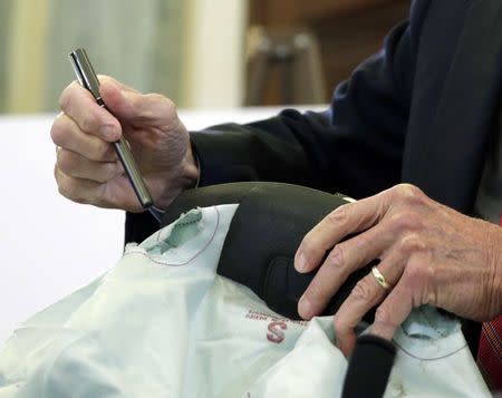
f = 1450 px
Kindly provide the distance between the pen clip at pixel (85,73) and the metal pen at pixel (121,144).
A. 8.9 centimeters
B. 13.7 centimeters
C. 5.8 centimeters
C. 5.8 centimeters
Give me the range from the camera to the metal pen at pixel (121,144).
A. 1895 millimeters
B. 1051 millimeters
B. 1051 millimeters
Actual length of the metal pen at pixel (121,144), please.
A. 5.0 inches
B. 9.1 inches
A. 5.0 inches
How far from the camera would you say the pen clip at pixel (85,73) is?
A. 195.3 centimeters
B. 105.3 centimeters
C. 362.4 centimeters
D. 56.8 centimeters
B. 105.3 centimeters
